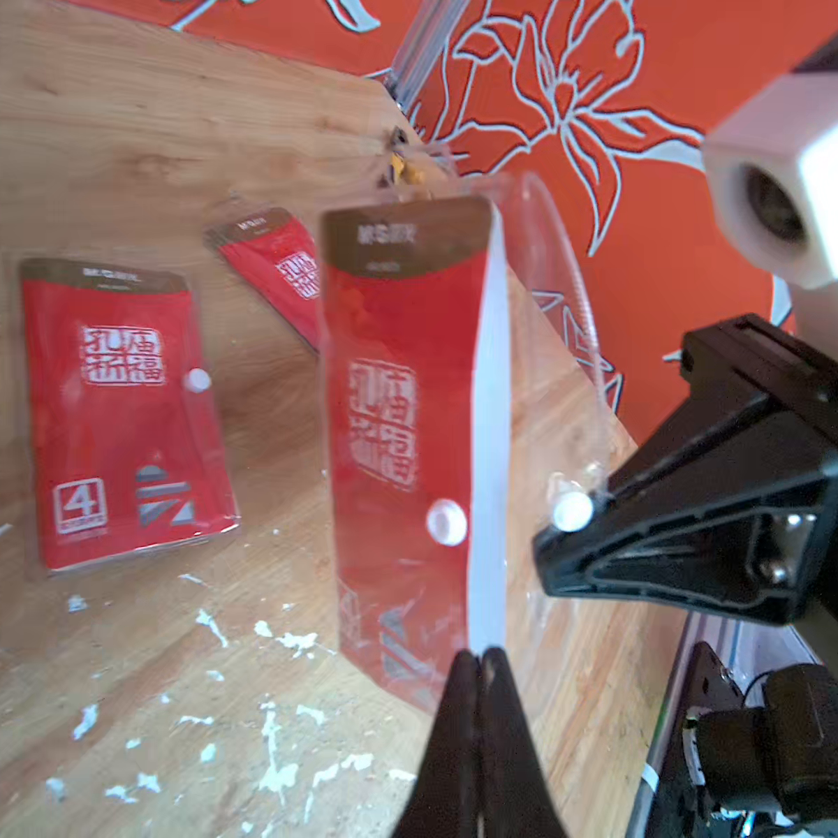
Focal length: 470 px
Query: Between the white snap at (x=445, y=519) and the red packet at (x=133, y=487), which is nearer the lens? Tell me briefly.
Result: The white snap is the nearer one.
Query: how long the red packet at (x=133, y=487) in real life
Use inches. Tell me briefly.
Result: 6.4 inches or so.
